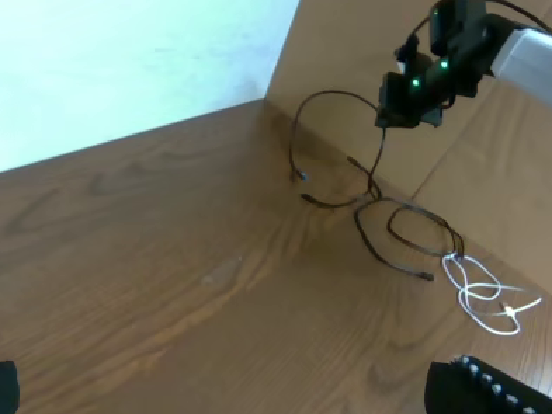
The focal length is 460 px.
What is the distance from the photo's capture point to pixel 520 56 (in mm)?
533

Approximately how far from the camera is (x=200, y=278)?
1.948 ft

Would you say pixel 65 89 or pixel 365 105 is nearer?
pixel 65 89

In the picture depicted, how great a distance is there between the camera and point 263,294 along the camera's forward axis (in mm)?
616

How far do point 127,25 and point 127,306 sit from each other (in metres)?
0.40

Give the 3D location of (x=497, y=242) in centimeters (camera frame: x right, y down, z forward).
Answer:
(42.0, 6.8, 91.9)

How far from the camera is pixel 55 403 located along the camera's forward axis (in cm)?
40.3

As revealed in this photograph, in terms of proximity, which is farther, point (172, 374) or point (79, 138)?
point (79, 138)

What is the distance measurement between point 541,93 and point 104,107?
1.879 ft

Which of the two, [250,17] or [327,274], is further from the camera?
[250,17]

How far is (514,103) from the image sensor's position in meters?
0.83

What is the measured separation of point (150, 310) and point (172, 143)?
371 mm

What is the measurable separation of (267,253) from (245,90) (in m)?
0.47

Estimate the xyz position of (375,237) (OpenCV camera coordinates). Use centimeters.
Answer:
(17.1, 5.5, 82.4)

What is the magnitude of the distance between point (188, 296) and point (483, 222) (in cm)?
62.5

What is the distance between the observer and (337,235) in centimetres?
78.7

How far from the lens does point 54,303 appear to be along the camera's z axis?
48.0 centimetres

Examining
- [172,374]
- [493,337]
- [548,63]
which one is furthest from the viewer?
[493,337]

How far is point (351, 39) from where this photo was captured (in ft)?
3.10

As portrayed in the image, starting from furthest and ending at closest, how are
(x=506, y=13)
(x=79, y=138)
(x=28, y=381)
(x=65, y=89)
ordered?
(x=506, y=13) → (x=79, y=138) → (x=65, y=89) → (x=28, y=381)

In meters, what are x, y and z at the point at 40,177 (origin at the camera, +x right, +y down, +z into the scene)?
(-0.337, -0.043, 0.619)

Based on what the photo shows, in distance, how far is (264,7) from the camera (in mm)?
888

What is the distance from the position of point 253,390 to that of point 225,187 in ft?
1.20
